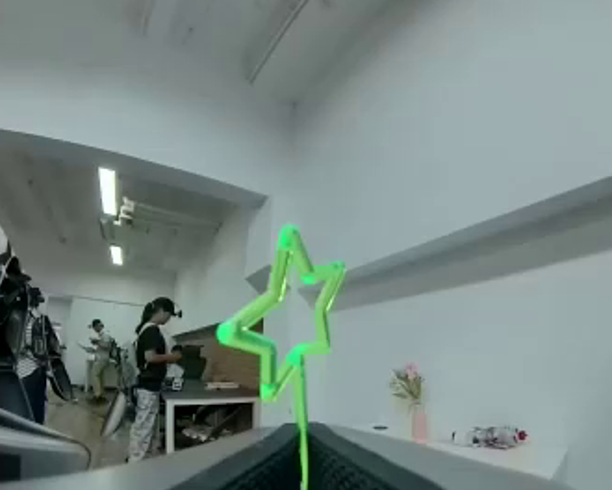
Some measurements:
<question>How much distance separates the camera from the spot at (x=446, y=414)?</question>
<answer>The estimated depth of the spot at (x=446, y=414) from the camera is 0.87 meters.</answer>
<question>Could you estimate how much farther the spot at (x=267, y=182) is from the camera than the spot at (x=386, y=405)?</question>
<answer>The range offset of the spot at (x=267, y=182) beyond the spot at (x=386, y=405) is 0.86 meters.</answer>
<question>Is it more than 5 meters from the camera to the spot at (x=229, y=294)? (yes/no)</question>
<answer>No.</answer>
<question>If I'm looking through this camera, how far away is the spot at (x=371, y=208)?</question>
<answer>From the viewpoint of this photo, the spot at (x=371, y=208) is 1.30 meters away.</answer>
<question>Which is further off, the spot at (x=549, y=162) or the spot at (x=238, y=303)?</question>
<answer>Of the two, the spot at (x=549, y=162) and the spot at (x=238, y=303), the farther is the spot at (x=238, y=303).</answer>
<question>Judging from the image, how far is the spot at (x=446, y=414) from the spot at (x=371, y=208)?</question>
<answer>Straight-line distance, the spot at (x=446, y=414) to the spot at (x=371, y=208): 0.93 meters.</answer>
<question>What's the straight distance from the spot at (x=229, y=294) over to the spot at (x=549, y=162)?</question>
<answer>The actual distance between the spot at (x=229, y=294) and the spot at (x=549, y=162) is close to 2.82 meters.</answer>
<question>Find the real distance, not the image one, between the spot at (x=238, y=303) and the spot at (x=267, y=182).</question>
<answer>The vector from the spot at (x=238, y=303) to the spot at (x=267, y=182) has a length of 1.26 meters.</answer>
